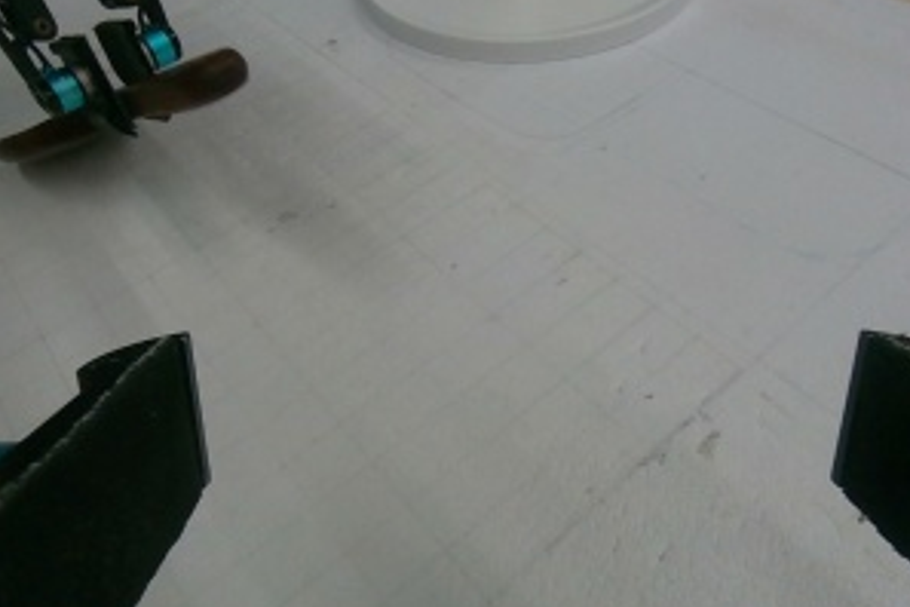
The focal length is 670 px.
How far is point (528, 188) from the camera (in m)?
0.297
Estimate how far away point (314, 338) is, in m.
0.258
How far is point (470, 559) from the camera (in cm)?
20.2
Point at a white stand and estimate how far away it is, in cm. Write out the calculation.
Pixel: (497, 13)
Endpoints: (375, 12), (672, 12)
Span in pixels = 672 − 375 = 297 px
True span ≈ 16.7 cm
Depth = focal length × true span / span in pixels = 670 × 16.7 / 297 = 37.7 cm
